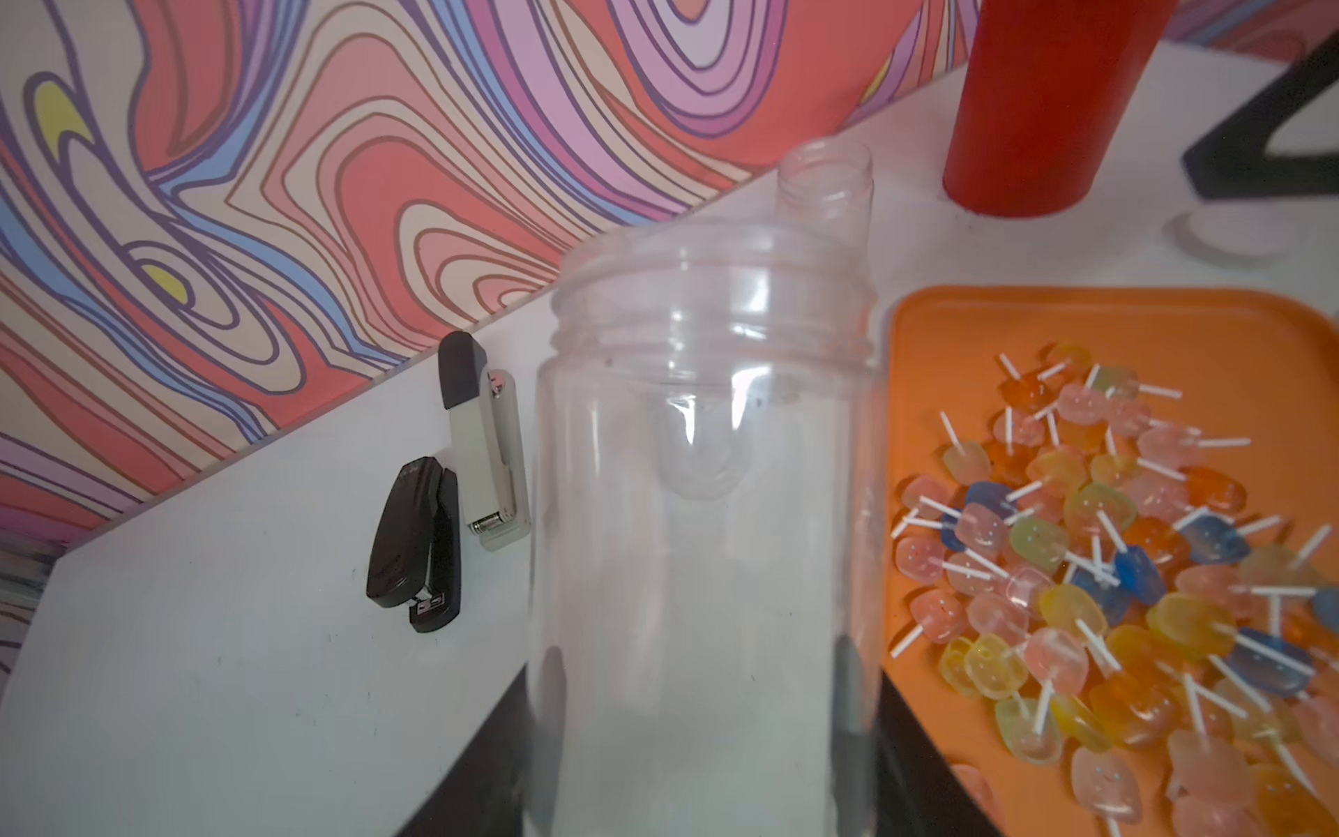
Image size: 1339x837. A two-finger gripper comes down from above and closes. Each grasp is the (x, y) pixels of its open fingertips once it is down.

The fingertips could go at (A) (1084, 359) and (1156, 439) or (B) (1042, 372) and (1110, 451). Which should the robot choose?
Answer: B

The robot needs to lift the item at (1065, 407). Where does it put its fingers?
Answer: [[1050, 370], [1117, 448]]

